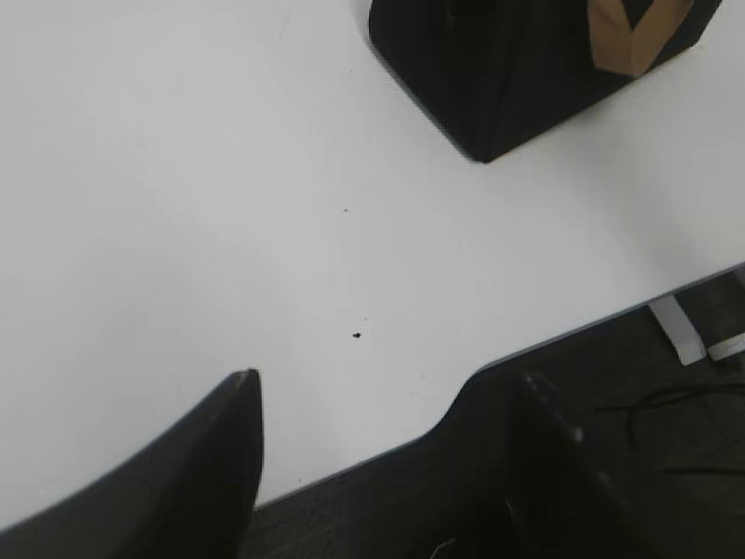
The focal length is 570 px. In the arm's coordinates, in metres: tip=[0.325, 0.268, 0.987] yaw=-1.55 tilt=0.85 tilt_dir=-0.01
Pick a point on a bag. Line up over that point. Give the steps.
Bag: pixel (501, 70)
Where the gripper would land: (363, 505)
Gap right in the image ≈ 0.080 m
Gap up in the image ≈ 0.246 m
Image right, in the arm's axes = (cos(yaw), sin(yaw)) = (cos(-1.55), sin(-1.55)) = (0.021, -1.000)
Image up, in the arm's axes = (-sin(yaw), cos(yaw)) = (1.000, 0.021)
Move = gap right × image right + gap up × image up = 0.080 × (0.021, -1.000) + 0.246 × (1.000, 0.021) = (0.248, -0.075) m
Goal = tip + move = (0.325, 0.268) + (0.248, -0.075) = (0.573, 0.193) m
Length of the move = √(0.248² + (-0.075)²) = 0.259 m
Lined up to begin with (within 0.02 m)? 0.259 ≥ 0.02, so no
